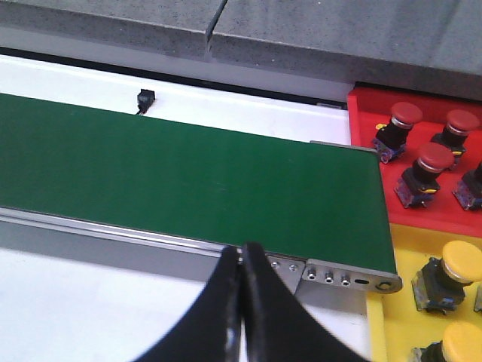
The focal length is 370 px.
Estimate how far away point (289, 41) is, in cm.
52.0
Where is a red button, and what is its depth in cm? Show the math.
Position in the image: (405, 112)
Edge pixels: (392, 113), (422, 113)
Apparent span = 422 − 392 = 30 px
Physical span ≈ 3.6 cm
Distance from the camera = focal length × physical span ÷ apparent span = 370 × 3.6 ÷ 30 = 44.4 cm
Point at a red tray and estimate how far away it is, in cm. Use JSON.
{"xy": [370, 105], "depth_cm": 56.4}
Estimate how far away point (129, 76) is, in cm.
59.8
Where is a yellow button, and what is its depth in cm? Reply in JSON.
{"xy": [462, 256], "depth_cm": 31.7}
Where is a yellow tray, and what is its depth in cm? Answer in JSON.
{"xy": [401, 328], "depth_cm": 34.7}
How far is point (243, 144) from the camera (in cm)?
40.4
